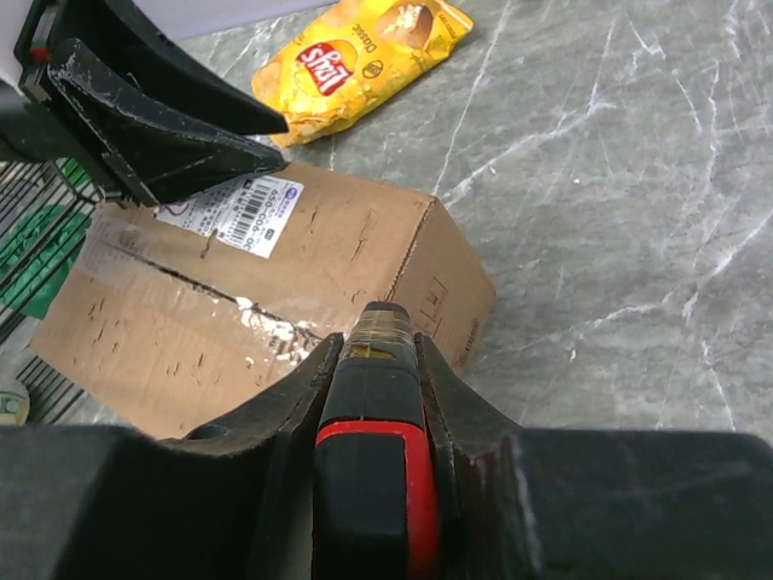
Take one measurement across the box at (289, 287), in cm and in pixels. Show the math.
Actual size ≈ 31.8 cm
Endpoints: (32, 346), (470, 247)
Size in pixels = √((470 − 32)² + (346 − 247)²) = 449 px
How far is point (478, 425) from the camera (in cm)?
8.0
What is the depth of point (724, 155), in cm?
37.7
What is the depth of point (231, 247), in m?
0.291
